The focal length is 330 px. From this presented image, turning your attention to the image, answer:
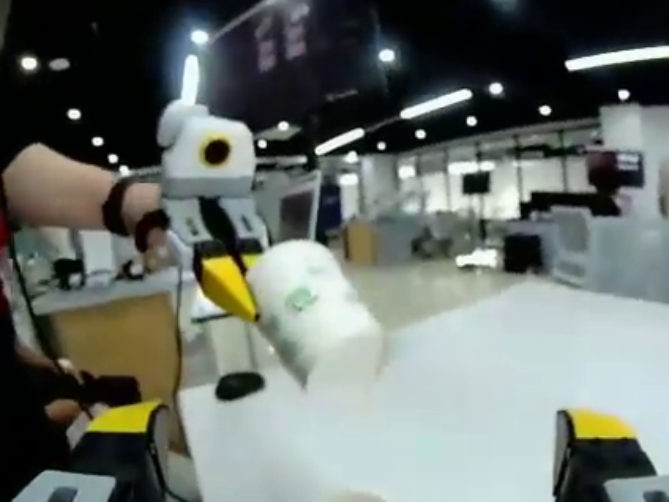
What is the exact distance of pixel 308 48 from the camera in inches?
24.22

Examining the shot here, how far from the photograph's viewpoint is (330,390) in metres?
0.17

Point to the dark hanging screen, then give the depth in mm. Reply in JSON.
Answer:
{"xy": [284, 51], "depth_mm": 653}

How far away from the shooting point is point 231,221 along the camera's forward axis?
262 millimetres

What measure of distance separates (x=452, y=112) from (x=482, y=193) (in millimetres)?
2051

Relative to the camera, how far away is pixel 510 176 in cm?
533.1

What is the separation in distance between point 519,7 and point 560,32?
656mm

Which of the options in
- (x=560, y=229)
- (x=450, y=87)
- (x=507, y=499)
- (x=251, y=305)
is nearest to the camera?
(x=251, y=305)

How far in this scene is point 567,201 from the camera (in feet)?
12.15

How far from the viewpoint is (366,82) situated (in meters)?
0.56

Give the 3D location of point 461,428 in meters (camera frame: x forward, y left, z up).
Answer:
(0.401, -0.176, -0.251)

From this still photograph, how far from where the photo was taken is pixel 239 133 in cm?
25.1

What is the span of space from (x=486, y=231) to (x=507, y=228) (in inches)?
35.22

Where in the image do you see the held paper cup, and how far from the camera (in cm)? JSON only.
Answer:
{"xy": [313, 316], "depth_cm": 17.0}

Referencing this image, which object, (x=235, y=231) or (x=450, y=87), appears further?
(x=450, y=87)

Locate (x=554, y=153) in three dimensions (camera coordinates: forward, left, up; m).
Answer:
(4.751, -3.790, 1.748)

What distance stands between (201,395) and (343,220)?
5723 mm

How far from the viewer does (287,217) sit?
2.824ft

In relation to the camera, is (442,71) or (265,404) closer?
(265,404)
